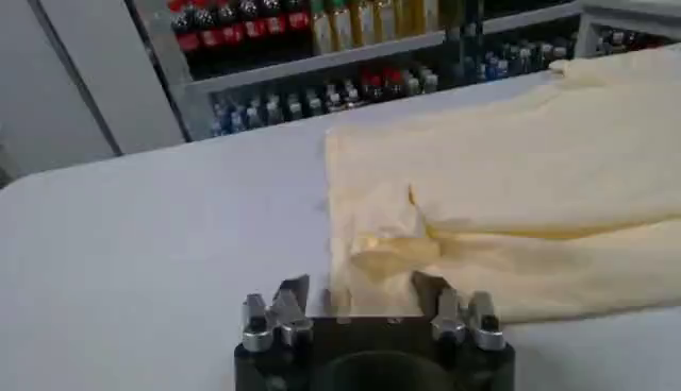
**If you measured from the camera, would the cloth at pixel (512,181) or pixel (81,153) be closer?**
the cloth at pixel (512,181)

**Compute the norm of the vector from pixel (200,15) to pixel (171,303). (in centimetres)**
109.6cm

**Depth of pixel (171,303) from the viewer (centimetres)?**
25.4cm

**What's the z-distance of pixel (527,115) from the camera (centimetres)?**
40.6cm

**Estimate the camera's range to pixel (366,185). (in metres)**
0.339m

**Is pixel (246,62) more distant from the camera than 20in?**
yes

